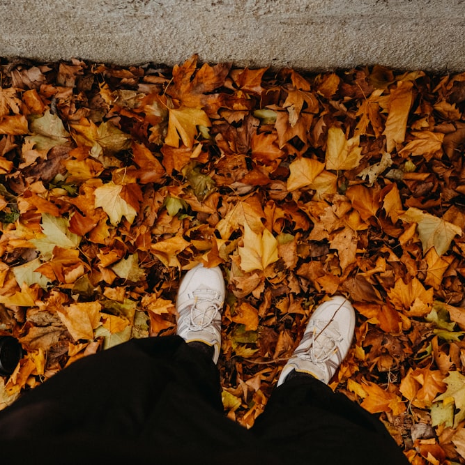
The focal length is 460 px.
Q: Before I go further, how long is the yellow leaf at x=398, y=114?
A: Around 162 millimeters, longest side.
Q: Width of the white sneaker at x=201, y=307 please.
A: 103 millimeters or so.
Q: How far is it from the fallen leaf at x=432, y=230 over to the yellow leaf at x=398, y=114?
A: It comes to 267 millimeters.
